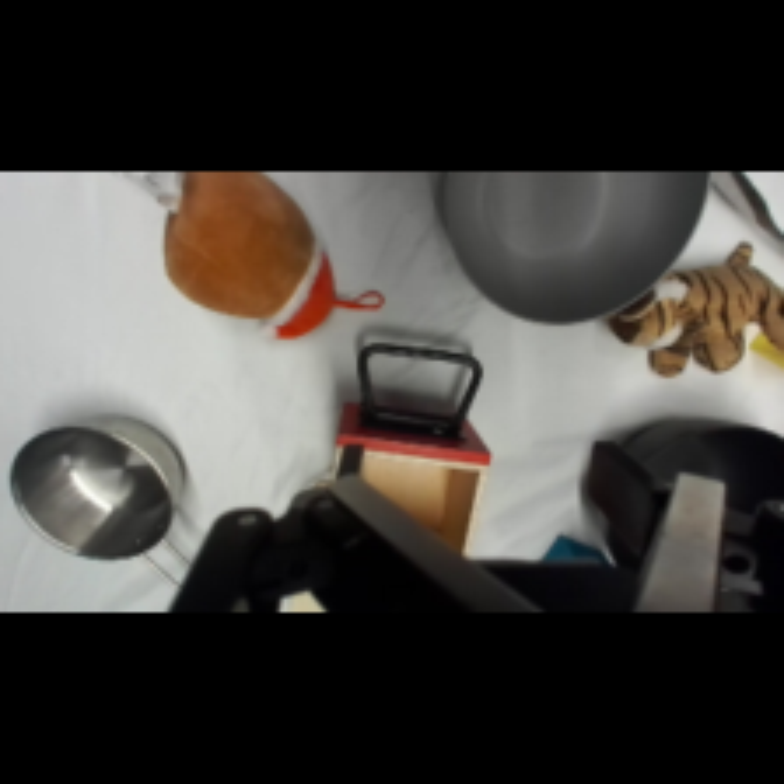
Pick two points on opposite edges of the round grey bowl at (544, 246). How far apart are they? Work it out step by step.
True size ~ 16.2 cm
Opposite edges: (456, 248), (684, 248)
Apparent size = 684 - 456 = 228 px
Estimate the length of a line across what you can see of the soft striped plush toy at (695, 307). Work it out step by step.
True size ~ 7.7 cm
Opposite edges: (682, 274), (721, 368)
Apparent size = sqrt((721 - 682)**2 + (368 - 274)**2) = 102 px
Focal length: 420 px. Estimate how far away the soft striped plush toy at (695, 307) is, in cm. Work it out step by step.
Depth = focal length * true size / apparent size = 420 * 7.7 / 102 = 31.7 cm
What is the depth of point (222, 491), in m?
0.427
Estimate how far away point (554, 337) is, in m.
0.384
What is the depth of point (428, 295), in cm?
36.7
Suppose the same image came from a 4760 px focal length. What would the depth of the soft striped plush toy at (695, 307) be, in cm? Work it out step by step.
Depth = focal length * true size / apparent size = 4760 * 7.7 / 102 = 359.3 cm
